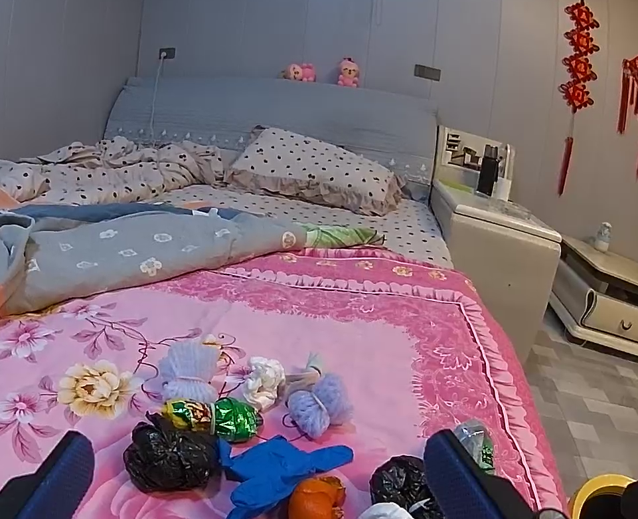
Query: Where in the image can you see a green wrapper?
Result: (222, 417)
Query: Point to the orange peel.
Result: (317, 504)
Query: Where in the image can you see a black bag?
Result: (169, 457)
Query: Determine the distance from the blue glove at (275, 470) to the spot at (229, 30).
Result: 2.73 m
